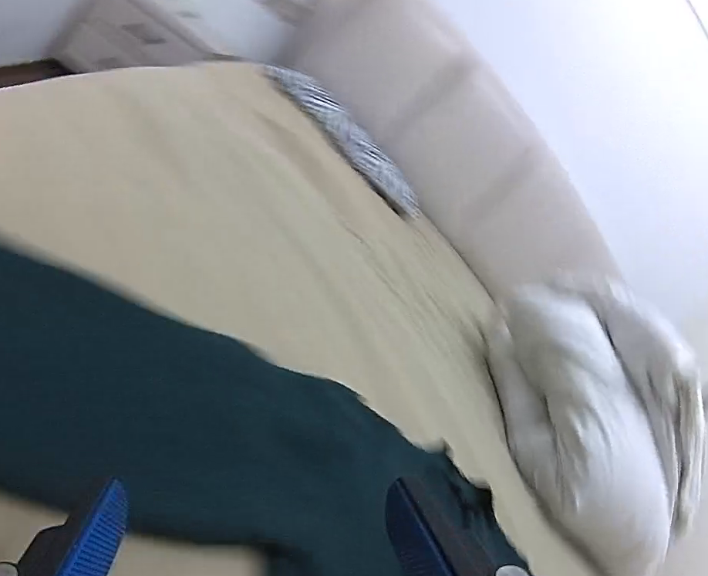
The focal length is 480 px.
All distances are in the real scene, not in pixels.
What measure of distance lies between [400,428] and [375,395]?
4.1 centimetres

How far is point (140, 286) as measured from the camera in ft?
0.845

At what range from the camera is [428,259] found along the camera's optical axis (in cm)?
124.4

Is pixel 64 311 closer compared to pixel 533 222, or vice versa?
pixel 64 311

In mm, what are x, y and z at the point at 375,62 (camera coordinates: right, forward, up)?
(120, 1676, 865)

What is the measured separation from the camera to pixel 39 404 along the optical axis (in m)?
0.153

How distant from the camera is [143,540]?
0.510ft

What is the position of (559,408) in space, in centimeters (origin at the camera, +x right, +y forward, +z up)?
(37.6, 77.2, -19.6)

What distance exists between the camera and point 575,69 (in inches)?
66.97

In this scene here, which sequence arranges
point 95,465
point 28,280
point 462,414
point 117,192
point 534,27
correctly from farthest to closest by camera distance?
point 534,27 > point 462,414 > point 117,192 > point 28,280 > point 95,465

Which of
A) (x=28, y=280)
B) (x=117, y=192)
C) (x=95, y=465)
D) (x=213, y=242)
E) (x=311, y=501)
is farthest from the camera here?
(x=213, y=242)

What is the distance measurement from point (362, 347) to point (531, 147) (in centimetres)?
155.7

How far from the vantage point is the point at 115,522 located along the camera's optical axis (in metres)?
0.089

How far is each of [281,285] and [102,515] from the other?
337mm

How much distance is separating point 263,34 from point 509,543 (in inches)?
76.60

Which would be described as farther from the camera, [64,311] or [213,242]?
[213,242]

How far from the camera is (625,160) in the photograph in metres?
1.842

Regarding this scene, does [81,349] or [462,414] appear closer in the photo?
[81,349]

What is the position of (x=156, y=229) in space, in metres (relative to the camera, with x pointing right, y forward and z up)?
(-0.136, 0.311, 0.044)

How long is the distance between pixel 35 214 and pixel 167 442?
15.1cm

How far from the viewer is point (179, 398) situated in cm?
22.2

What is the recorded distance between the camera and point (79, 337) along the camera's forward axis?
19.2 cm

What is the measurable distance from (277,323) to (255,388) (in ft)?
0.298
